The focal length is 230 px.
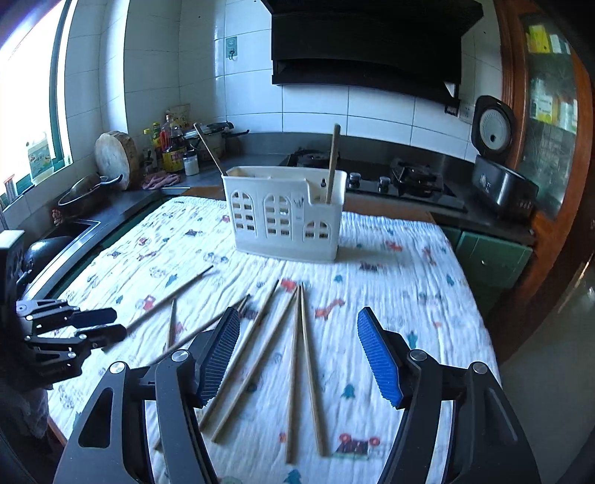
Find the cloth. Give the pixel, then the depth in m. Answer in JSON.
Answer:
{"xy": [390, 283], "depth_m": 0.346}

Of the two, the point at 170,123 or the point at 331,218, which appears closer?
the point at 331,218

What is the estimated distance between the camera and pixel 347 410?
19.1 cm

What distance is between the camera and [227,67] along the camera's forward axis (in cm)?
88.8

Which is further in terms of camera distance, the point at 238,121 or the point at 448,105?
the point at 238,121

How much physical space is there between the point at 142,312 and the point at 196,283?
102mm

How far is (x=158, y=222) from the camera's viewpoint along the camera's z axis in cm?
52.3

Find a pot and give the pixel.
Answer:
[208,144]

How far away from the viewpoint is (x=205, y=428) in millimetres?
168

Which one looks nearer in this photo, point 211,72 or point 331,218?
point 331,218

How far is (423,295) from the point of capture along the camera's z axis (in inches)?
12.68

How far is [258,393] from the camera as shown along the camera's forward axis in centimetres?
20.7

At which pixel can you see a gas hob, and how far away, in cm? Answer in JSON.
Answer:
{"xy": [386, 181], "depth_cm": 72.4}

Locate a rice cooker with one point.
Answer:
(498, 164)

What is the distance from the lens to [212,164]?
100.7 cm

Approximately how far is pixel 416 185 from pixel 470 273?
0.396m

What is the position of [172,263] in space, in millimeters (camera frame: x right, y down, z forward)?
(-231, 19, 384)

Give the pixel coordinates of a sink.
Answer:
(70,227)

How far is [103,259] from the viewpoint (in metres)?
0.384

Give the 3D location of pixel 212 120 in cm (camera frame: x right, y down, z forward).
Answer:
(-48.5, -76.7, 109.2)

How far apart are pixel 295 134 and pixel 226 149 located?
402 mm

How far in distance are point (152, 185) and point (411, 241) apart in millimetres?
940
